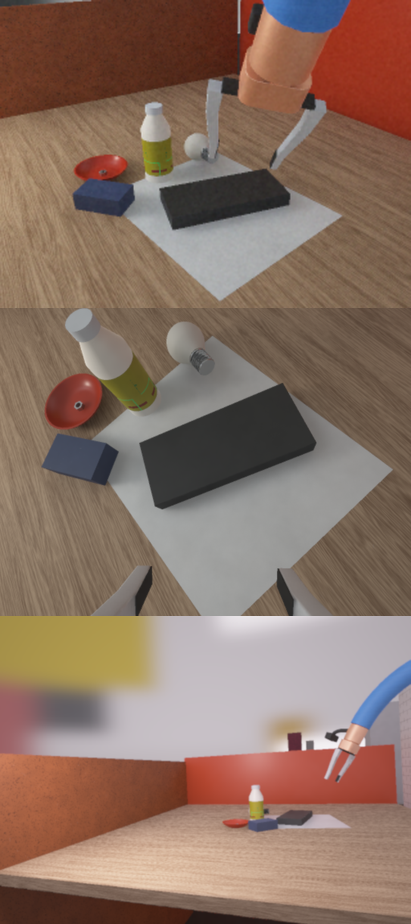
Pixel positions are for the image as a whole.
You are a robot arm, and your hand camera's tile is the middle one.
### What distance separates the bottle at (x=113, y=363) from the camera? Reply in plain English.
The bottle at (x=113, y=363) appears at a camera distance of 27.3 cm.

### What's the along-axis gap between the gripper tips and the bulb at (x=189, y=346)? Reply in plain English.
Only counting the approach direction, the bulb at (x=189, y=346) is forward of the fingertip plane by 22.5 cm.

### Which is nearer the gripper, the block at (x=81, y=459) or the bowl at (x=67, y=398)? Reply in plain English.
Between the bowl at (x=67, y=398) and the block at (x=81, y=459), my fingertips are closest to the block.

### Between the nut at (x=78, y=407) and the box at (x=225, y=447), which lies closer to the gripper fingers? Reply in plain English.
Of the nut at (x=78, y=407) and the box at (x=225, y=447), the one the claw is nearest to is the box.

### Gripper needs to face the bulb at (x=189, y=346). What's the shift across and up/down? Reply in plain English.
Lining the jaws up with the bulb at (x=189, y=346) requires a translation of 3.5 cm left and 19.5 cm up.

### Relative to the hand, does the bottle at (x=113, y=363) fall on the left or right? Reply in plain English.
Relative to my fingers, the bottle at (x=113, y=363) is on my left.

